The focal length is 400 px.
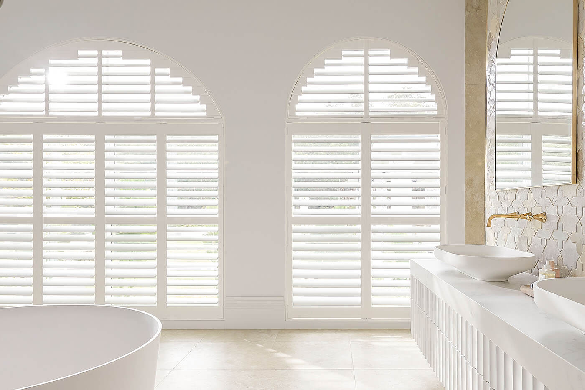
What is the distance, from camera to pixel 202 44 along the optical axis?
3262mm

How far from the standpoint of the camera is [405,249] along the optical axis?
10.4 feet

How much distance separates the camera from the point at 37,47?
328 centimetres

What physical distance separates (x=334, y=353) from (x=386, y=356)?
1.13ft

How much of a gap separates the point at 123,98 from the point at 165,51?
0.51 metres

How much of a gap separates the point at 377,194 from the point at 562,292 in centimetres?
198

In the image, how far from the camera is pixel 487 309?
1417 mm

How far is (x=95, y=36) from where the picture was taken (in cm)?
327

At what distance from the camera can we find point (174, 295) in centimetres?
324

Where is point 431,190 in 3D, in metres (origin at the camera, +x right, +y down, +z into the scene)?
(1.09, -0.03, 3.18)

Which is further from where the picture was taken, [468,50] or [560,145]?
[468,50]

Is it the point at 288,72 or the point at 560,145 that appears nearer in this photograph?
the point at 560,145

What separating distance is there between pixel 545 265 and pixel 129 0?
11.2 ft

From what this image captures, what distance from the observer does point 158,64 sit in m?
3.27

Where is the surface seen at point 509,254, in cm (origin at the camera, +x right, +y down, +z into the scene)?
(110, 30, 205)

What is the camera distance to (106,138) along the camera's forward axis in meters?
3.26

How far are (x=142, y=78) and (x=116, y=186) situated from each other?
892mm

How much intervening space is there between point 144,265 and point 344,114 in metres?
2.00

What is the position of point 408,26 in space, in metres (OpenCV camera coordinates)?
(0.92, -1.34, 3.21)

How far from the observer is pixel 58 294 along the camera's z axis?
3.25m

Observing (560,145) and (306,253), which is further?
(306,253)
